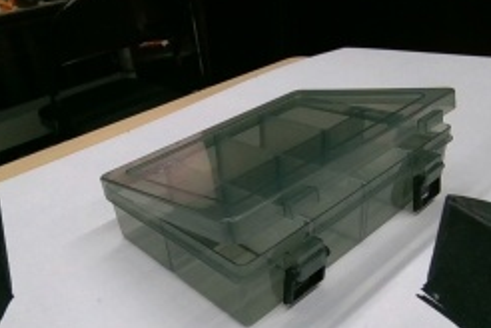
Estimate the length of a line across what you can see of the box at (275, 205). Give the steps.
Physical size ≈ 20.9 cm
Opposite edges: (154, 259), (450, 128)
Apparent size = √((450 − 154)² + (259 − 128)²) = 324 px
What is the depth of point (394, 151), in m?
0.263
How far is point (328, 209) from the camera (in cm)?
22.2
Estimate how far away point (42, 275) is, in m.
0.284
